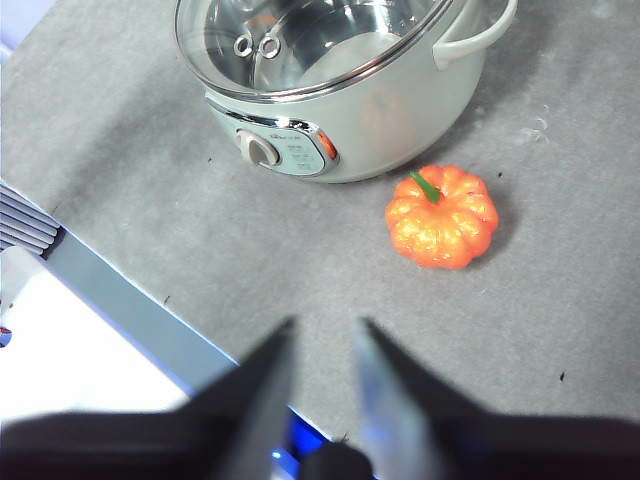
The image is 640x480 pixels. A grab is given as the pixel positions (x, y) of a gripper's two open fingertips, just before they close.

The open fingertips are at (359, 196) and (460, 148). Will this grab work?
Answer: No

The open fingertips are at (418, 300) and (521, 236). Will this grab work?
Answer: No

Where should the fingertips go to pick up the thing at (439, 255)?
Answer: [[384, 234], [501, 207]]

